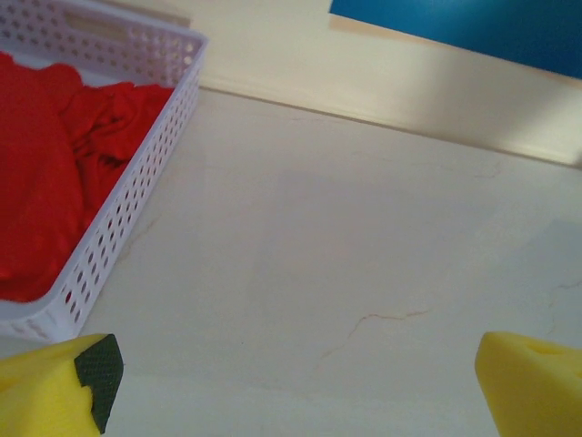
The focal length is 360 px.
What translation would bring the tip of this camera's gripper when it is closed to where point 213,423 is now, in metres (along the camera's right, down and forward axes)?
(-0.055, 0.105, 0.147)

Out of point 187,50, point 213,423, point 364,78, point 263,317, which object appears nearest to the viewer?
point 213,423

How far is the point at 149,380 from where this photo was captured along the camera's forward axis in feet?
0.813

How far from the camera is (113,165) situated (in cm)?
31.9

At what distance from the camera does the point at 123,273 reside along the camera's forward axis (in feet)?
0.949

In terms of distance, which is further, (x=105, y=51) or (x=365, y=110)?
(x=365, y=110)

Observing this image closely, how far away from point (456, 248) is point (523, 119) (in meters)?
0.251

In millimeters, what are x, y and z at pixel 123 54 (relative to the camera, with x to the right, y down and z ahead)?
(-193, -187, 405)

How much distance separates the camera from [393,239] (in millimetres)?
383

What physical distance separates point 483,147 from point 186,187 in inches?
17.52

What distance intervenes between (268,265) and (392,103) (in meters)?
0.300

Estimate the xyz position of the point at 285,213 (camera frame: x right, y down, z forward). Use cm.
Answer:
(-0.7, -0.5, 36.9)

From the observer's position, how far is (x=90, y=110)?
33.4 centimetres

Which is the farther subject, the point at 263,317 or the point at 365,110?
the point at 365,110

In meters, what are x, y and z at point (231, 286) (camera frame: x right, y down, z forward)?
(-0.051, 0.058, 0.306)

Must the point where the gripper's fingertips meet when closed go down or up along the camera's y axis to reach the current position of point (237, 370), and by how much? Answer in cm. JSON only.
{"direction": "down", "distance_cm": 7.9}

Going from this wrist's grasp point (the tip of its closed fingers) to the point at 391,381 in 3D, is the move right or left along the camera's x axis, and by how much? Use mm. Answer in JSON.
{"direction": "right", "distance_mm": 79}

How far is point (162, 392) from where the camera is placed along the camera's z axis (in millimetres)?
245

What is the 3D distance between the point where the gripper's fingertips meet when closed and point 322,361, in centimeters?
20.8

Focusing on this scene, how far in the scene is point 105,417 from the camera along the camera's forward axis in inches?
3.50

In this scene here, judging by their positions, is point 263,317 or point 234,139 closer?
point 263,317

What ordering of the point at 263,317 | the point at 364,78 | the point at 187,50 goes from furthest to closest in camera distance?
1. the point at 364,78
2. the point at 187,50
3. the point at 263,317

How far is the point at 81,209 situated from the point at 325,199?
23.3 cm

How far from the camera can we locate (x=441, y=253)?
1.270ft

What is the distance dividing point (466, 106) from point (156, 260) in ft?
1.453

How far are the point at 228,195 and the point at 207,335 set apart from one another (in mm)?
145

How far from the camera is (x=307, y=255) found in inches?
13.55
